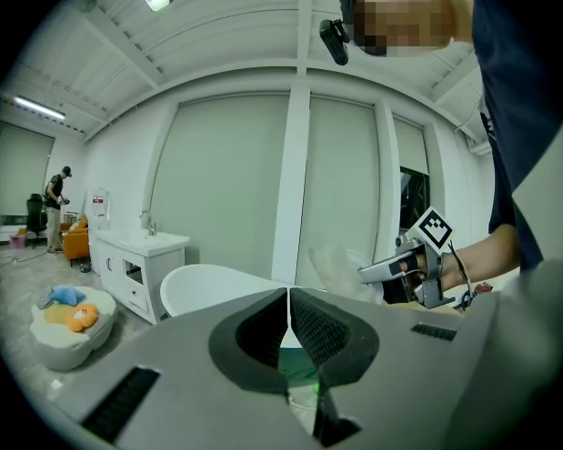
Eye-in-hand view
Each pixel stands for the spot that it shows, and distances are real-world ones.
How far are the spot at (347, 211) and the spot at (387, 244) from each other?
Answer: 18.7 inches
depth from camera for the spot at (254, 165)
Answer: 48.8 inches
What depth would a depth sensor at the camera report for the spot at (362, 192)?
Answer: 46.3 inches
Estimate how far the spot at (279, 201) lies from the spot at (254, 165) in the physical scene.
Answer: 18.4 inches
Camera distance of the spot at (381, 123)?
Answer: 41.6 inches
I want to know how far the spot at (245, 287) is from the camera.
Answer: 42.1 inches
